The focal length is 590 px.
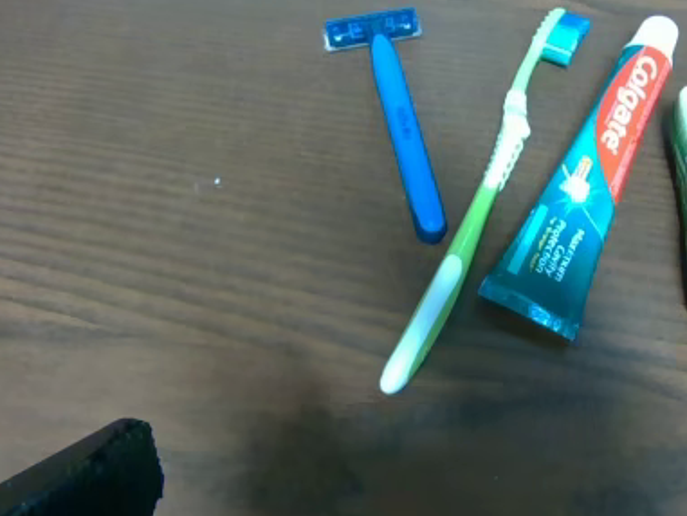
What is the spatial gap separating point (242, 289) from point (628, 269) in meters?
0.134

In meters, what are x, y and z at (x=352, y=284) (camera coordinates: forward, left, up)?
(0.204, -0.004, -0.009)

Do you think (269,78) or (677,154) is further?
(269,78)

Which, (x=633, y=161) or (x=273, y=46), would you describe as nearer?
(x=633, y=161)

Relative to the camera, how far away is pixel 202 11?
0.278 metres

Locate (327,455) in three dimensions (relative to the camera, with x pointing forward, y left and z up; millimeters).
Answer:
(179, 4, -59)

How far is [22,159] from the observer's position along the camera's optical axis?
246 millimetres

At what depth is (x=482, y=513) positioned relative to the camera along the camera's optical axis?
166 mm

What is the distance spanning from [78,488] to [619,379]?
156 mm

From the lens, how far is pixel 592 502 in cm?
16.3

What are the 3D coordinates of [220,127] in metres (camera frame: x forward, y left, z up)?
(0.243, 0.048, 0.053)

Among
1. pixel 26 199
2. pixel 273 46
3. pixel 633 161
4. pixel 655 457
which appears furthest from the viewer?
pixel 273 46

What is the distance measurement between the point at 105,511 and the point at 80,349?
129mm

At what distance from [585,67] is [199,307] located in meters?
0.184

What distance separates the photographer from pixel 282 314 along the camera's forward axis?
20.2 cm

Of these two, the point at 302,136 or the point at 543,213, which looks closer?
the point at 543,213

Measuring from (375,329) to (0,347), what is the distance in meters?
0.123

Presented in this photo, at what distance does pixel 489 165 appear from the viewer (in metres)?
0.214

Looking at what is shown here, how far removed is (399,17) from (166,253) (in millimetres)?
139

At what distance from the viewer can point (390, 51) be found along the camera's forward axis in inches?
9.42

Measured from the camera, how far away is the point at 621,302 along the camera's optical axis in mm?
189

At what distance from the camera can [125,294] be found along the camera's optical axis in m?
0.212

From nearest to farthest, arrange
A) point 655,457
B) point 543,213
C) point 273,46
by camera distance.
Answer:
point 655,457
point 543,213
point 273,46
